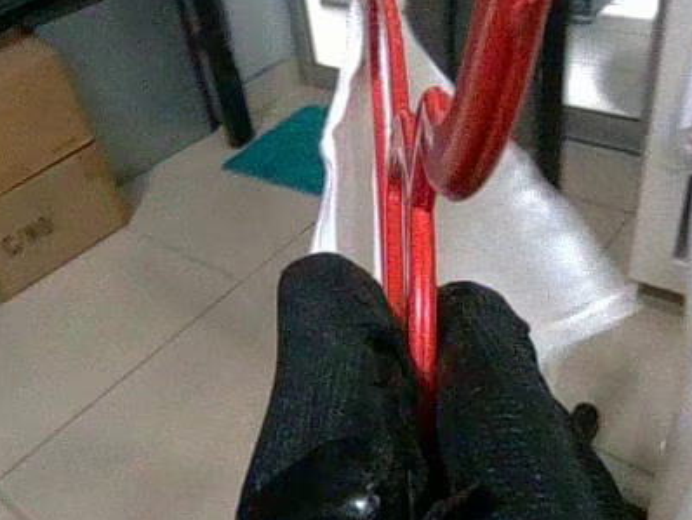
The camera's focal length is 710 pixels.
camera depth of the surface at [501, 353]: 0.08 metres.
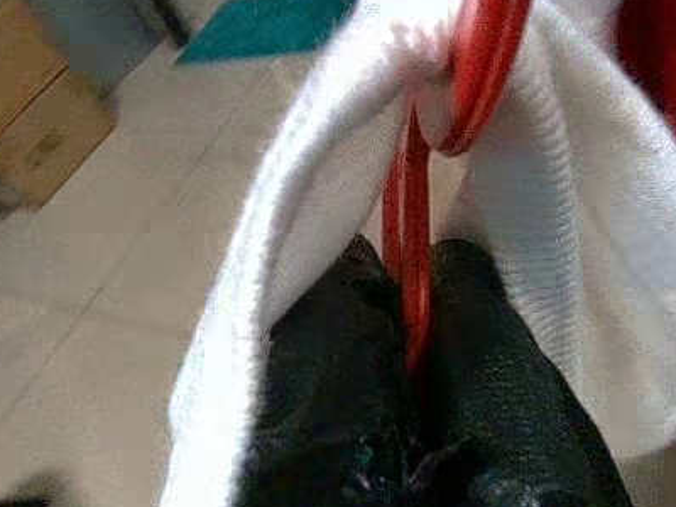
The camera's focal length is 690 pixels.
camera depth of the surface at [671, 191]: 0.09 metres.
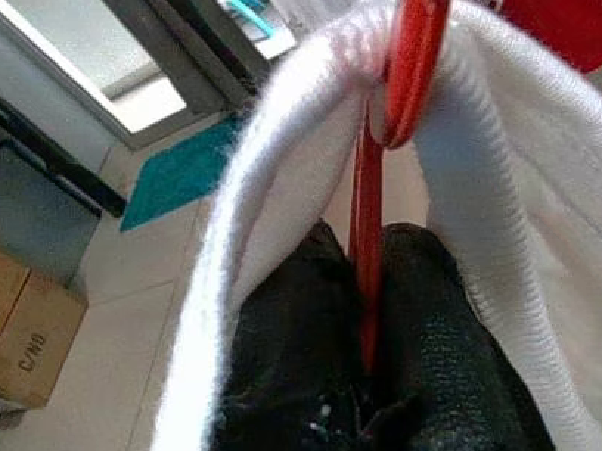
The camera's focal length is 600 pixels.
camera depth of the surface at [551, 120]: 0.08 metres.
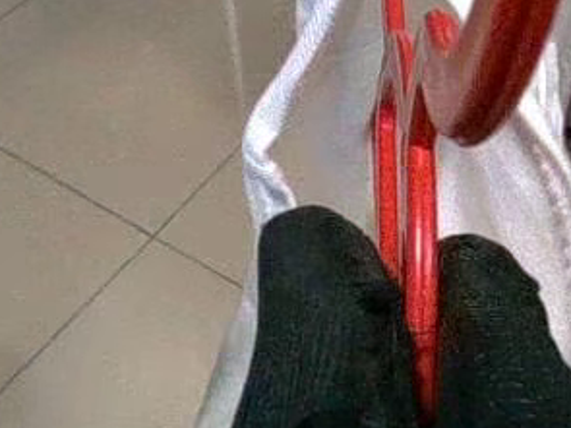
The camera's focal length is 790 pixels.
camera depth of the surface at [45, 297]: 1.01 metres.
